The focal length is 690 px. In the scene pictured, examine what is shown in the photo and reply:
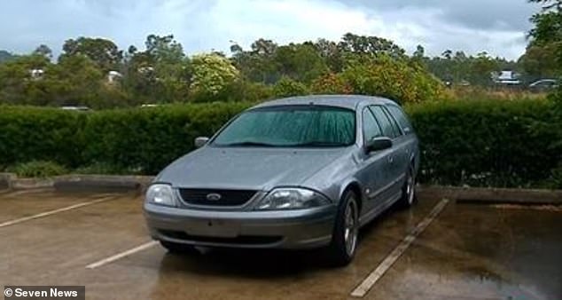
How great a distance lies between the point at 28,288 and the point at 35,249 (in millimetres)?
1442

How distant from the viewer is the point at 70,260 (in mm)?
6508

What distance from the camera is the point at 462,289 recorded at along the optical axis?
556cm

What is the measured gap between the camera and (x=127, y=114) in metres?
12.4

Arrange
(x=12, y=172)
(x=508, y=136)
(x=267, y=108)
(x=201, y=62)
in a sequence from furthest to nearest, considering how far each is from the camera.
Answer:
(x=201, y=62)
(x=12, y=172)
(x=508, y=136)
(x=267, y=108)

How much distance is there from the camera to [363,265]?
627 centimetres

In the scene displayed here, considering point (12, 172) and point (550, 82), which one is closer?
point (550, 82)

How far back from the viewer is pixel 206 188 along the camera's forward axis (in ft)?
18.9

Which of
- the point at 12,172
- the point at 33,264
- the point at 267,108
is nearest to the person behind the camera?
the point at 33,264

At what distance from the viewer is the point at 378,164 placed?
715 centimetres

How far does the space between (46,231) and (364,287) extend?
13.5 feet

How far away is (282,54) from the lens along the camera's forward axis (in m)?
37.7

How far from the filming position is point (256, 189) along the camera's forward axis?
5672mm

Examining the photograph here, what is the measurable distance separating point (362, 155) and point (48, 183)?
7.33 metres

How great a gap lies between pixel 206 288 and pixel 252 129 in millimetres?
2221

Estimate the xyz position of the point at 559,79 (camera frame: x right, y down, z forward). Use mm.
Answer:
(2960, -748, 7289)

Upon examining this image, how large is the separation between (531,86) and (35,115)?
37.1ft

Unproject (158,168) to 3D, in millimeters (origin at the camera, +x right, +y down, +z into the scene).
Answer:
(-2177, 322, 12172)

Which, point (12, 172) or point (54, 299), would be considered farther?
point (12, 172)

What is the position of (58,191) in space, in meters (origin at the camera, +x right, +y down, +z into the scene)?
(-3.75, 0.69, 11.55)

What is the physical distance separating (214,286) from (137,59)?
1424 inches

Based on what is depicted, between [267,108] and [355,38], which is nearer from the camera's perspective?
[267,108]

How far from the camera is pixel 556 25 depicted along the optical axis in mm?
6945
